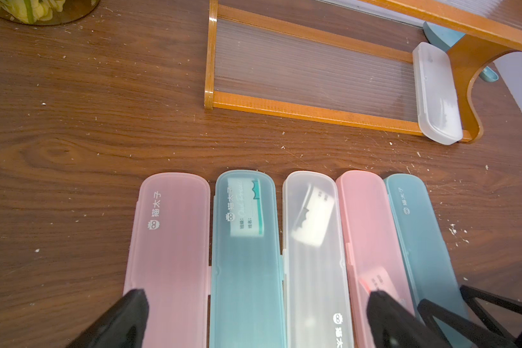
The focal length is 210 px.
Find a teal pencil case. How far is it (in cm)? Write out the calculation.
Pixel: (247, 318)
Endpoints: (212, 259), (281, 259)
Size in the image = 281 − 212 = 69 px
Real size ≈ 7.5 cm
Depth = focal length × real size / size in the image = 210 × 7.5 / 69 = 22.8 cm
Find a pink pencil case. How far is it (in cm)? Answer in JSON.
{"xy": [169, 268], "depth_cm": 21.0}
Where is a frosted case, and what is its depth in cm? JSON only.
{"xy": [318, 307], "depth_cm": 23.3}
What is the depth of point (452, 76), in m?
0.428
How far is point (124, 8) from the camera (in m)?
0.336
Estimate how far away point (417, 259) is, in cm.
28.7
